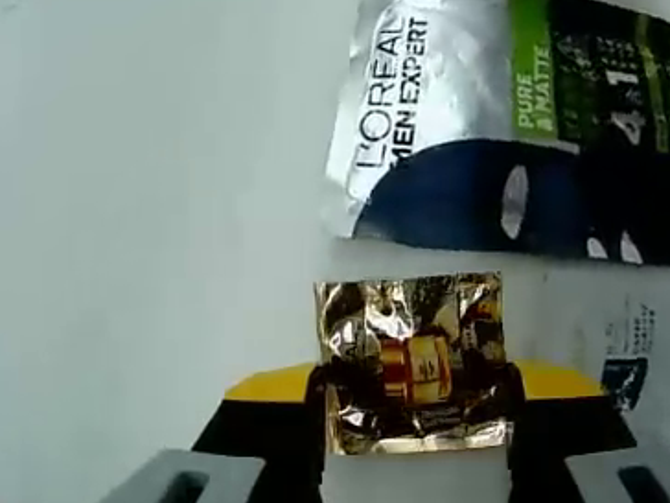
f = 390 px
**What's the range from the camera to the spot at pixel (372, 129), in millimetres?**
135 millimetres

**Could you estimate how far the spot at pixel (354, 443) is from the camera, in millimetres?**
124 millimetres

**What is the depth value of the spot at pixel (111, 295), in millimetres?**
153 millimetres

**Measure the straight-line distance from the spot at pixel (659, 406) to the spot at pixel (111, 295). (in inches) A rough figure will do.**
9 inches

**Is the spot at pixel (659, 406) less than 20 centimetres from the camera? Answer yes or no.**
Yes

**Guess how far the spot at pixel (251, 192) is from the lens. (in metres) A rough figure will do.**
0.14 metres

